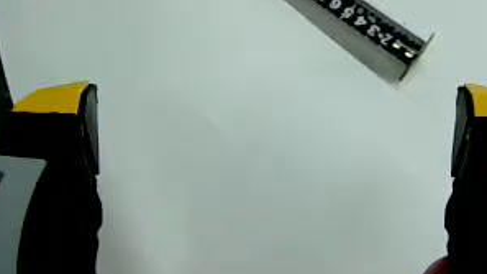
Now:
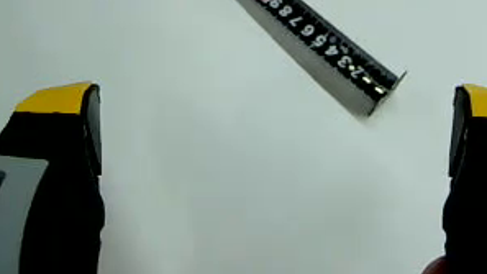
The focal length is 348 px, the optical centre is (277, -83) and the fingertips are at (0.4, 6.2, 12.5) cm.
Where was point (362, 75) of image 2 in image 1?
[392, 41]
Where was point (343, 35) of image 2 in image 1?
[370, 6]
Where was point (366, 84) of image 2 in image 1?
[396, 49]
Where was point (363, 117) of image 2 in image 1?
[393, 81]
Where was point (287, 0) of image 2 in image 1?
out of view
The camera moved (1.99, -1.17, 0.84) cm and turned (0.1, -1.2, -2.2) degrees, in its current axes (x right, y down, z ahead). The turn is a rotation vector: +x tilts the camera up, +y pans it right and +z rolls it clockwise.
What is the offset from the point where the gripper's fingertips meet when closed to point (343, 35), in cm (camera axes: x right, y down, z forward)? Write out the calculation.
In image 1: (370, 6)
Lens distortion: small
Corrected for the turn = (370, 6) rotated by (-0.1, 1.2, 2.2) degrees = (374, 11)
Shift in x = 374 − 343 = 31 px
Pixels from centre = 374 − 277 = 97 px
Depth = (focal length × move right − pixels from centre × move ahead) ÷ shift = (348 × 1.99 − 97 × 0.84) ÷ 31 = (692.52 − 81.48) ÷ 31 = 611.04 ÷ 31 = 19.7 cm
Right of the camera ≈ 4.0 cm
Down from the camera ≈ 7.0 cm
Offset = (right, down, depth) − fingertips = (4.0, 7.0, 19.7) − (0.4, 6.2, 12.5) = (3.6, 0.8, 7.2) cm
Would closing now pinch that exact spot? no
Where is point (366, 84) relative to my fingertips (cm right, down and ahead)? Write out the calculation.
In image 1: (396, 49)
Lens distortion: too large to triangulate
Depth by eye ≈ 16.3 cm
Right of the camera ≈ 4.7 cm
Down from the camera ≈ 8.7 cm
Offset = (right, down, depth) − fingertips = (4.7, 8.7, 16.3) − (0.4, 6.2, 12.5) = (4.3, 2.5, 3.8) cm
Would closing now pinch that exact spot? no
